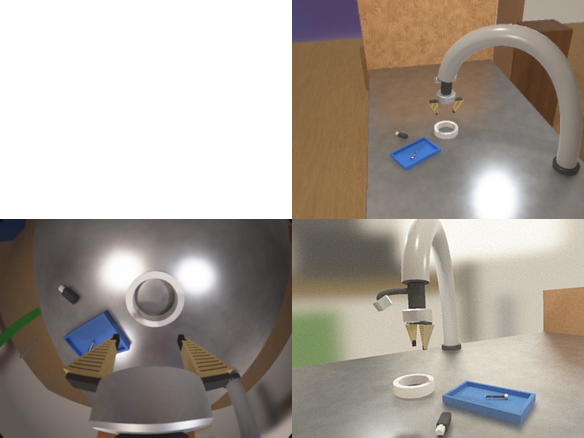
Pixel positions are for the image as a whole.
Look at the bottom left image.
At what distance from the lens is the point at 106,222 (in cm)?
12.6

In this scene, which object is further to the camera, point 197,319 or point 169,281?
point 197,319

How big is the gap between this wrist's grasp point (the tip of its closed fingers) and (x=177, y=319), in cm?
12.1

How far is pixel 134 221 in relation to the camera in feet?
0.417

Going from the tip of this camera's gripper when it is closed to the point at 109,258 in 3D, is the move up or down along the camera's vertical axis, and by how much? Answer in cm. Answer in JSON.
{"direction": "up", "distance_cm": 13.5}

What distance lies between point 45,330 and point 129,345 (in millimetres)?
2143

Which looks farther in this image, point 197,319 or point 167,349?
point 167,349

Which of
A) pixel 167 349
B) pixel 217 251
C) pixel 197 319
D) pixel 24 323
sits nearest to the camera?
pixel 217 251

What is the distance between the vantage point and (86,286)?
191 mm

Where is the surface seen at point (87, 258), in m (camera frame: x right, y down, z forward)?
(-0.111, -0.132, 0.162)

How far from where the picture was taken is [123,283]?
18.9 centimetres

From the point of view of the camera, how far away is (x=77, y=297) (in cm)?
19.5

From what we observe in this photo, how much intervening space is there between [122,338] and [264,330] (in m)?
0.445

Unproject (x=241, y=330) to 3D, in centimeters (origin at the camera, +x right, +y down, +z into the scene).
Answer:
(26.1, 0.7, 22.7)

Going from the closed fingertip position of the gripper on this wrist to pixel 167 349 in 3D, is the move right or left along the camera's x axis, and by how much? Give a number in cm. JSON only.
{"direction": "right", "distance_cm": 4.9}

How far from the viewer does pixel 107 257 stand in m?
0.163

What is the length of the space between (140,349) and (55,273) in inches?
10.80

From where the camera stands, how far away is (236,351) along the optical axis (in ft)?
0.869

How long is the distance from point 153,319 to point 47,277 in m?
0.275

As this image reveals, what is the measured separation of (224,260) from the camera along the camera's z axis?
0.149 m

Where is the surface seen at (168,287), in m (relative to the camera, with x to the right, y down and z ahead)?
(0.041, -0.074, 0.189)

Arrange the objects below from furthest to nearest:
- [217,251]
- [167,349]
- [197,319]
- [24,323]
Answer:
[24,323], [167,349], [197,319], [217,251]

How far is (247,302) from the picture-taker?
185mm

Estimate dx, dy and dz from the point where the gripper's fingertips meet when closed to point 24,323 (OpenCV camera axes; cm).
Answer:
(-178.9, -8.7, 81.2)

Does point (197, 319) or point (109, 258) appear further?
point (197, 319)

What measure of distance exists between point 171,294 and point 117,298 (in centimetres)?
10.1

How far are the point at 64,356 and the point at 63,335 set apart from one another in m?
0.101
